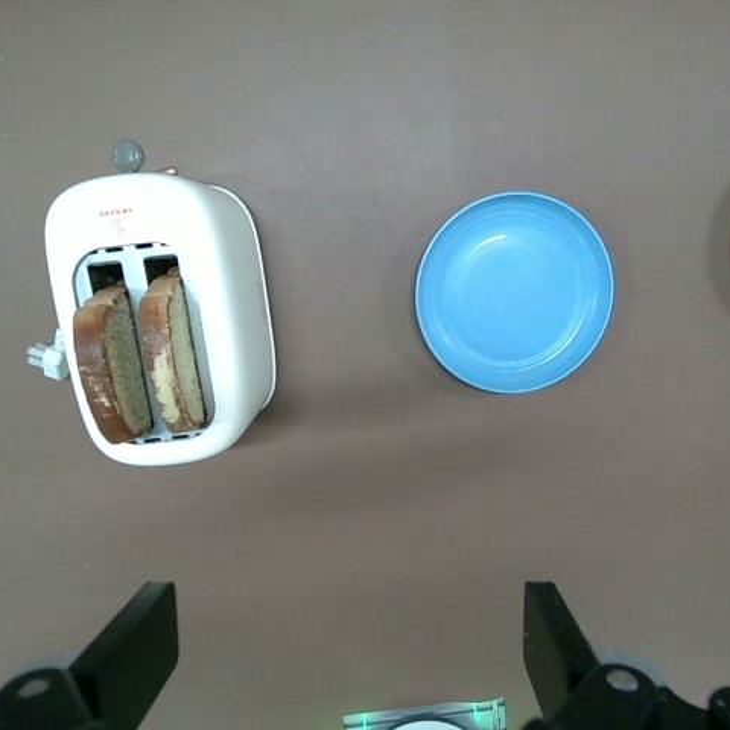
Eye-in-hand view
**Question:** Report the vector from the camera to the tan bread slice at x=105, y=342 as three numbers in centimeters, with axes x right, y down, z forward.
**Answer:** (-18.7, -1.9, 38.6)

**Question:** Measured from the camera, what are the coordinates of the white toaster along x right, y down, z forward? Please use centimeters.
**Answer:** (-19.0, -10.3, 42.3)

